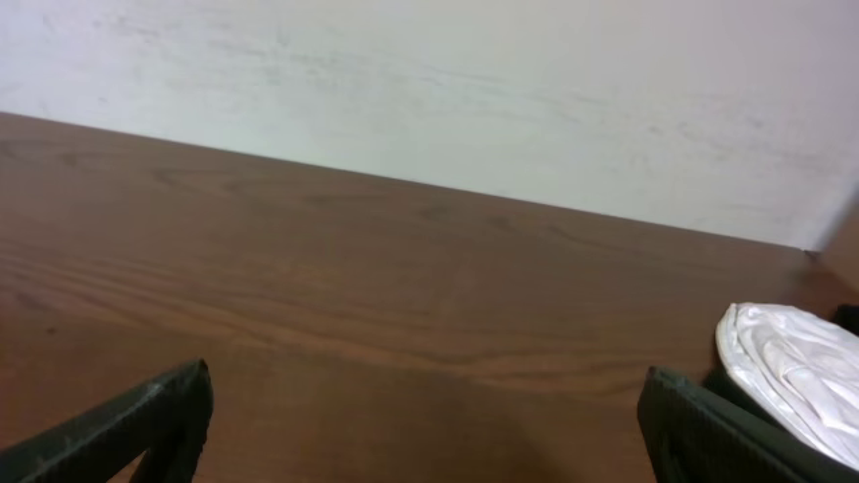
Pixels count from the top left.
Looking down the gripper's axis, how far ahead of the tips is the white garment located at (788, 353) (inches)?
8.6 in

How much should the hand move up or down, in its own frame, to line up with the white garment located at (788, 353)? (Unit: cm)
down by 16.4 cm

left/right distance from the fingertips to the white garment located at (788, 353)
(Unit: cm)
right by 30.1 cm

